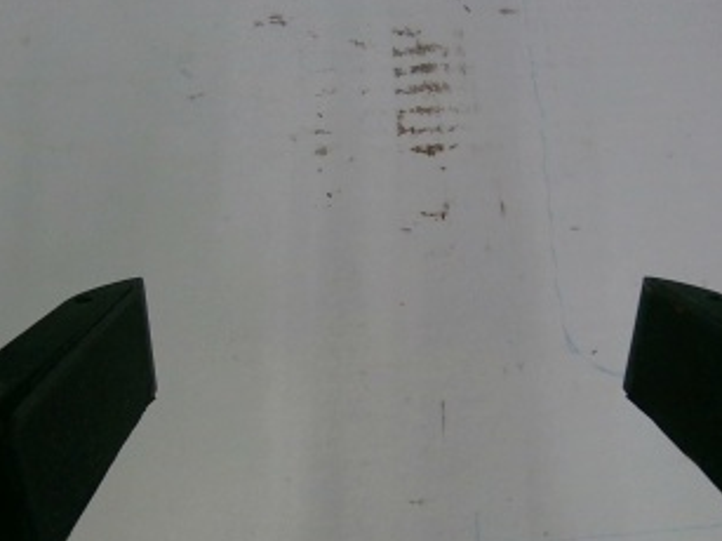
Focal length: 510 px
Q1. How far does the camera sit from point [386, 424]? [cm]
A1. around 23.8 cm

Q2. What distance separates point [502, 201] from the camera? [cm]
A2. around 26.3 cm

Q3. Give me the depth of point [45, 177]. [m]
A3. around 0.235 m

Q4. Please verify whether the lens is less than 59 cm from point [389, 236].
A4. yes

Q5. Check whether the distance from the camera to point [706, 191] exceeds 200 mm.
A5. yes

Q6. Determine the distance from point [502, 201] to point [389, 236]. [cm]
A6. around 6.2 cm

